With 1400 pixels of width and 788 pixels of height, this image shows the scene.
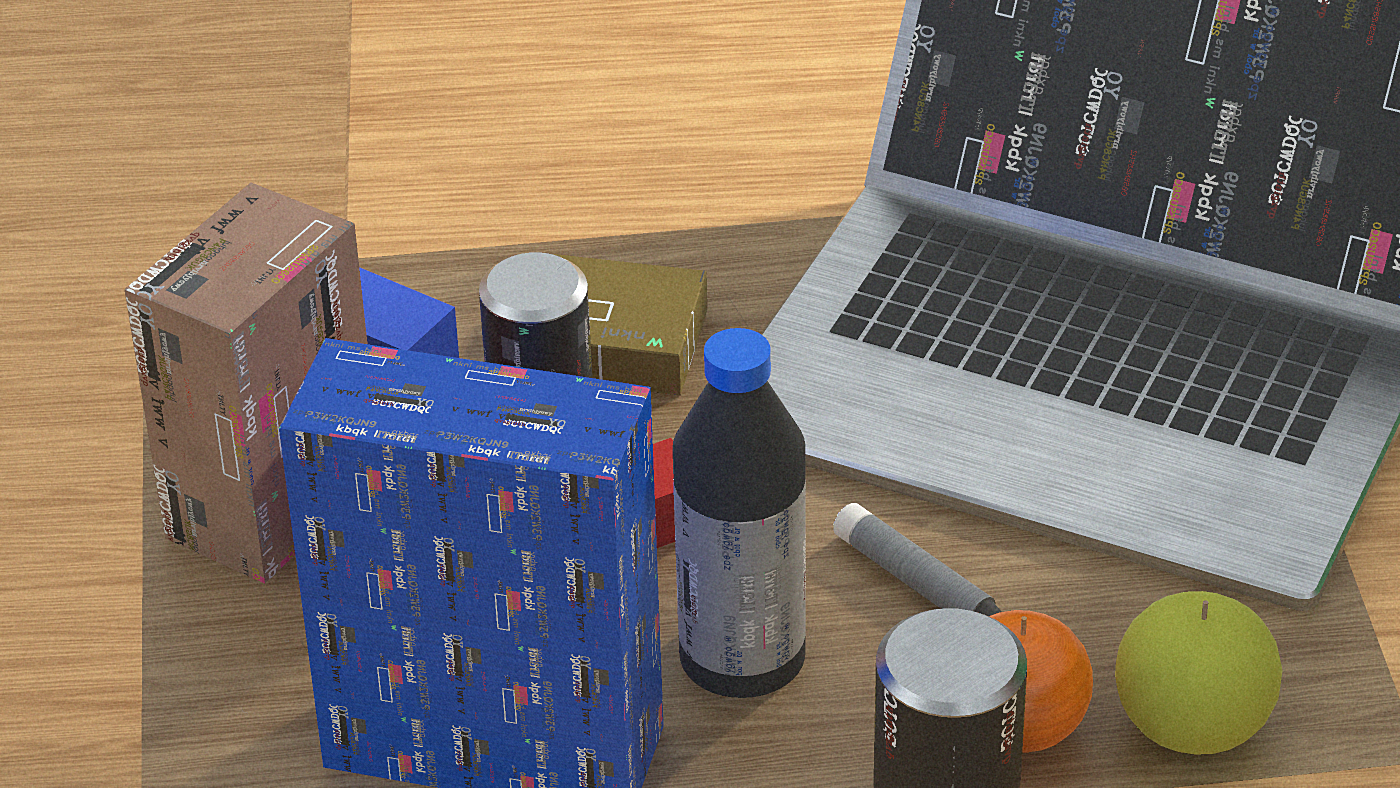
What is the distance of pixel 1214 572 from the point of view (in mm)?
1726

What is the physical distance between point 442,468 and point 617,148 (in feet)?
1.79

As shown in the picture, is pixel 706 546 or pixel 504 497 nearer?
pixel 504 497

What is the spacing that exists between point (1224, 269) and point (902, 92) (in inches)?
8.11

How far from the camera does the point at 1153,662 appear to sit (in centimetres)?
161.2

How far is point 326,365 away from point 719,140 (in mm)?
526

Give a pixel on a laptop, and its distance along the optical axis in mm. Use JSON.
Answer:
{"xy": [1121, 281], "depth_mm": 1895}

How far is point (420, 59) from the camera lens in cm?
208.7

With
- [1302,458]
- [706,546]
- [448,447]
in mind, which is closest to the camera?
[448,447]

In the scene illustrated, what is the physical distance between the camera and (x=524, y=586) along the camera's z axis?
1539 mm

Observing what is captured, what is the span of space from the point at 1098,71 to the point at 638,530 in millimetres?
497

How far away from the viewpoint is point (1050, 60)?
1921mm

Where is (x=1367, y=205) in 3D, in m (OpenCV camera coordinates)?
(0.354, -0.100, 1.865)

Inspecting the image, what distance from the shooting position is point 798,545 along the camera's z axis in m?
1.64

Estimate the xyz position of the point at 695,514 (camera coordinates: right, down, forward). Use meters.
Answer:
(-0.002, 0.055, 1.615)

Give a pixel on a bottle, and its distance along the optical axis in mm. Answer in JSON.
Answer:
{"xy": [740, 526], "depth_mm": 1609}

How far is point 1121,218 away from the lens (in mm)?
1914

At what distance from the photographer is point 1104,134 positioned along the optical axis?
1.91 m

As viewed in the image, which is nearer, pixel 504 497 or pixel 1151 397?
pixel 504 497
